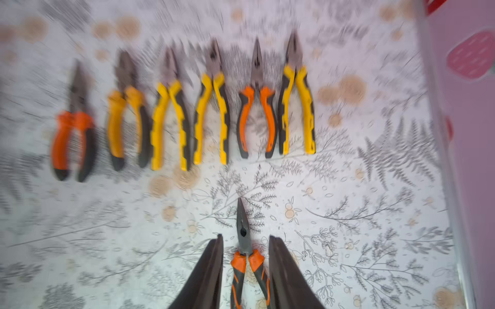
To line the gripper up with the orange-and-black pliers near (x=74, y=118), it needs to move 23.8 cm to the left.
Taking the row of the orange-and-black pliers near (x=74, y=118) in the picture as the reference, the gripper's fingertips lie below it.
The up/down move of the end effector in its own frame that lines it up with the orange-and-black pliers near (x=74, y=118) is 1.8 cm up.
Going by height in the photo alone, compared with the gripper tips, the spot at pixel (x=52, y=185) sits higher.
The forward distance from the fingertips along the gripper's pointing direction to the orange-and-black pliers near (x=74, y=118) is 17.1 cm.
